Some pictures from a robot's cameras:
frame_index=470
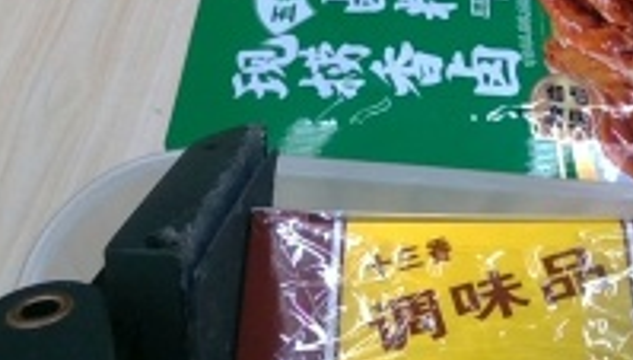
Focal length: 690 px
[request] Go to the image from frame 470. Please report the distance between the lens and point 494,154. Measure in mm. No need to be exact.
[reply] 222
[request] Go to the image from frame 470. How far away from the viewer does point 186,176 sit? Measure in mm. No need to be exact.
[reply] 86
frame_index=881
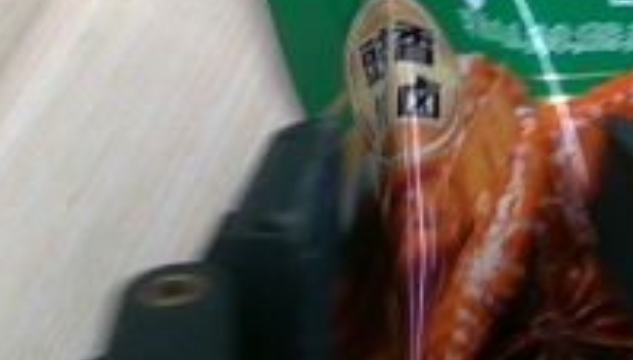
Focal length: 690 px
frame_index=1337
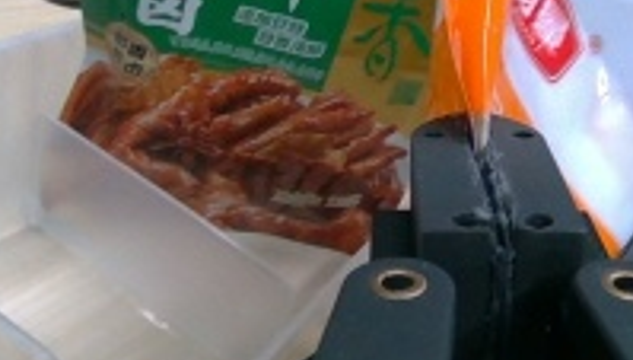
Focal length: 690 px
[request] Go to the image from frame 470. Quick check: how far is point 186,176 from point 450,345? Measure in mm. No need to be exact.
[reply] 37
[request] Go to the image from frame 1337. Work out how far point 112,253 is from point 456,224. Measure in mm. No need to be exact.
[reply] 245
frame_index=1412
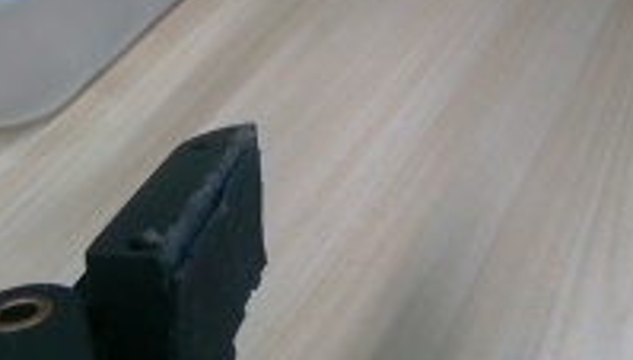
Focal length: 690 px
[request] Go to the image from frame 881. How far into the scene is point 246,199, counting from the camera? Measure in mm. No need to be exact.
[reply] 80
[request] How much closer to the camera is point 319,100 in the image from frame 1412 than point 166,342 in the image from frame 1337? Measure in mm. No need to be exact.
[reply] 98
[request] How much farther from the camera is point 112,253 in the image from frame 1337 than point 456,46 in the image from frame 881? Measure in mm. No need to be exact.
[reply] 205
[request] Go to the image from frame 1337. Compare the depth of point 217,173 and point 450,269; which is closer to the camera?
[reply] point 450,269
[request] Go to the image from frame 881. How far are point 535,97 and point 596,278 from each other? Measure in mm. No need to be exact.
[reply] 32
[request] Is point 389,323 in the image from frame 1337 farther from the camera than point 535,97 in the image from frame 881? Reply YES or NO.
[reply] NO
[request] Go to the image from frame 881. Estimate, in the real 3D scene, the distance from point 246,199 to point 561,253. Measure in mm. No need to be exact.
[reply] 39
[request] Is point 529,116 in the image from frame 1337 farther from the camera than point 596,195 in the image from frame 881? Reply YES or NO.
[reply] YES
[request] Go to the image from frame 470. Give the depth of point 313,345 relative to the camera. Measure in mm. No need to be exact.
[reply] 81
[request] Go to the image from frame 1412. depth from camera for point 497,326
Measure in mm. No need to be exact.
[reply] 168
